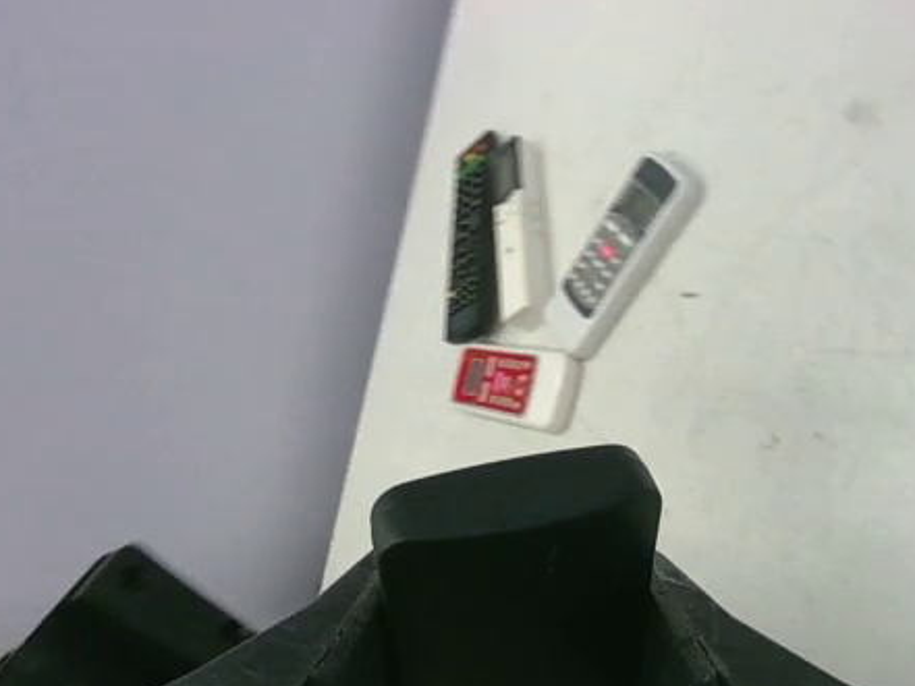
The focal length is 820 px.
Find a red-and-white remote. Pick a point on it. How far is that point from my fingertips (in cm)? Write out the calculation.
Where the fingertips would meet: pixel (519, 562), depth ≈ 14.9 cm
Red-and-white remote: pixel (523, 388), depth ≈ 56.6 cm
Forward = object depth − fingertip depth = 56.6 − 14.9 = 41.7 cm
Right of the fingertips ≈ -0.5 cm
Down from the fingertips ≈ -6.8 cm
Straight-line distance = √(forward² + right² + down²) = √(41.7² + (-0.5)² + (-6.8)²) = 42.3 cm
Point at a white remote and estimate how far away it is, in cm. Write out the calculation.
Position in the image: (656, 202)
Opposite edges: (560, 344), (679, 166)
Apparent span = √((679 − 560)² + (344 − 166)²) = 214 px
Actual span ≈ 13.3 cm
Depth = focal length × actual span ÷ apparent span = 820 × 13.3 ÷ 214 = 51.0 cm
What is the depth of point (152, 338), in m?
0.728
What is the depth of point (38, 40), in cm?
64.5
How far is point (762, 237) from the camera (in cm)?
44.7
